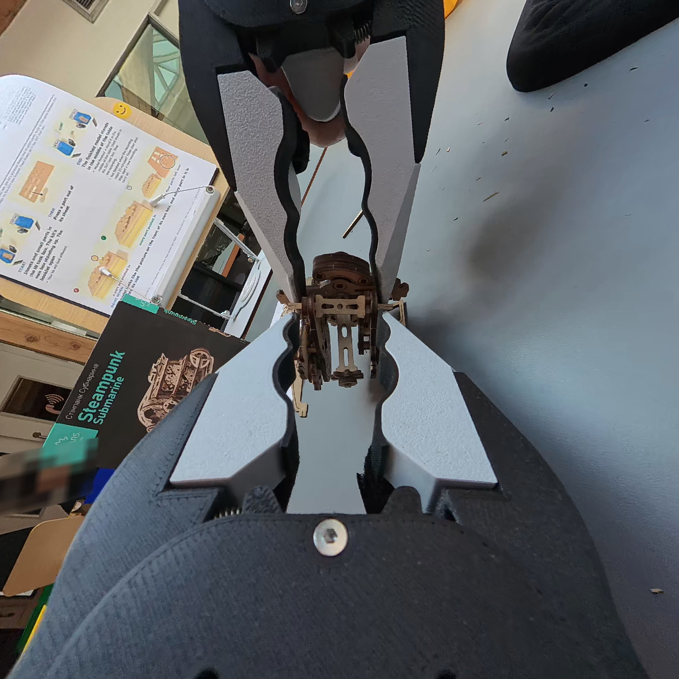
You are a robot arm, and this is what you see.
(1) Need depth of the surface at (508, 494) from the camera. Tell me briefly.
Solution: The depth of the surface at (508, 494) is 6.0 cm.
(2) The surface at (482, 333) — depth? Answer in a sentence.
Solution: The z-distance from the camera to the surface at (482, 333) is 13.8 cm.
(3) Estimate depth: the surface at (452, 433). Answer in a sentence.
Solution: From the viewpoint of this photo, the surface at (452, 433) is 7.3 cm away.
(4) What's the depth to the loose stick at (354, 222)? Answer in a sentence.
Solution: The z-distance from the camera to the loose stick at (354, 222) is 30.4 cm.
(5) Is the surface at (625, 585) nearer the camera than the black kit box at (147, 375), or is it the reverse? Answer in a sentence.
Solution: When the surface at (625, 585) and the black kit box at (147, 375) are compared by distance to the camera, the closer is the surface at (625, 585).
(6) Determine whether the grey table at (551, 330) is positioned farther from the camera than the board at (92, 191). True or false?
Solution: false
